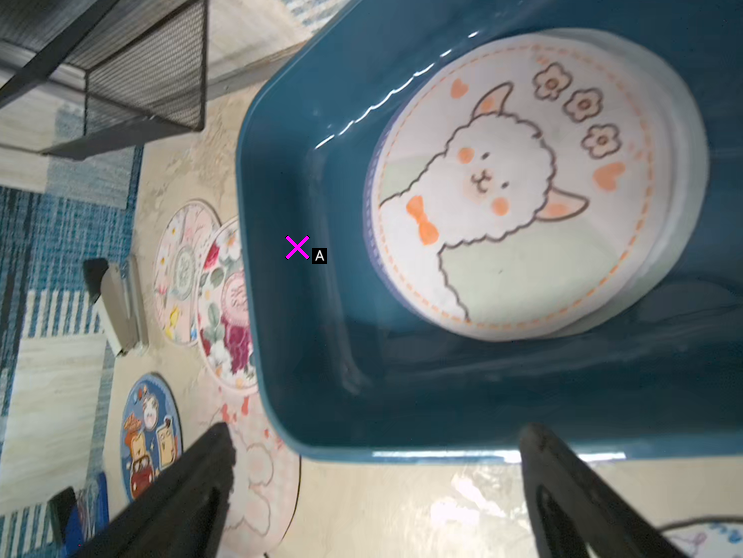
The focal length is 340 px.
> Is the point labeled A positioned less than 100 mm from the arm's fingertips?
no
